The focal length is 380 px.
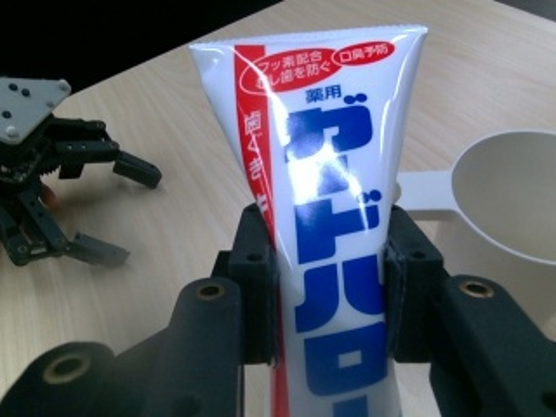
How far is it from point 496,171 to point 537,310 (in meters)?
0.070

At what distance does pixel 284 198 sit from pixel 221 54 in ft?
0.118

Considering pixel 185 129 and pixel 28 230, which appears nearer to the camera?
pixel 28 230

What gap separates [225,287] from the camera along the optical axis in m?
0.072

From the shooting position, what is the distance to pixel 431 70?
37.9cm

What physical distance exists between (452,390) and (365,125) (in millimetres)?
55

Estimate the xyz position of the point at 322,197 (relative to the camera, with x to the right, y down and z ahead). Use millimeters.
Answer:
(10, -3, 84)

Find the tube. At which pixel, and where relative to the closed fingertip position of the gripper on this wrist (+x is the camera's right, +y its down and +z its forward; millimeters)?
(327,209), offset (0, -6, -28)

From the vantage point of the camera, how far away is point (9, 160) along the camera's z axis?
0.843 ft

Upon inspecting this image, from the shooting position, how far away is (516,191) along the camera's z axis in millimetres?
199

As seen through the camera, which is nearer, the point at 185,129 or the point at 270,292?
the point at 270,292

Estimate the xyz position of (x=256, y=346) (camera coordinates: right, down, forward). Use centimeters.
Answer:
(-0.5, 2.9, 8.1)

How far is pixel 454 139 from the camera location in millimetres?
316

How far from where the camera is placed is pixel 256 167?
0.086m

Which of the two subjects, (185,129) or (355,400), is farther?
(185,129)

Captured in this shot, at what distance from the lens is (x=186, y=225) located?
0.317m

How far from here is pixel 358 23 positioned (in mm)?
464

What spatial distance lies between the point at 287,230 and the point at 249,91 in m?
0.032

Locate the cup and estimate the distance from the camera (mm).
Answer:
(548, 216), 196 mm
